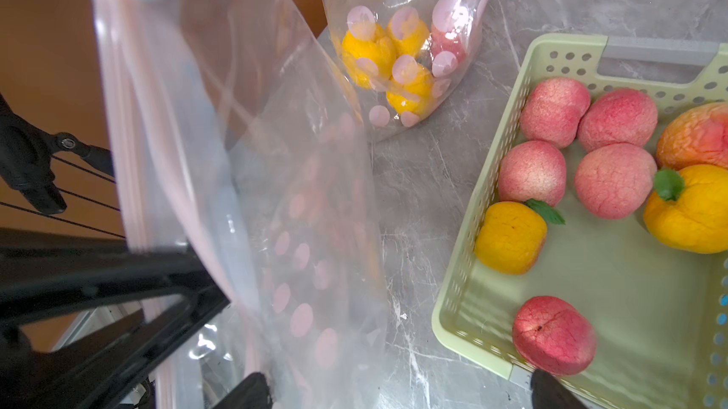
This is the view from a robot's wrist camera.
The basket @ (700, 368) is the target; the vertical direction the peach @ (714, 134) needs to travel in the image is down.
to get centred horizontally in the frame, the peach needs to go left.
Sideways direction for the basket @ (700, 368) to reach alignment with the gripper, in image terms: left.
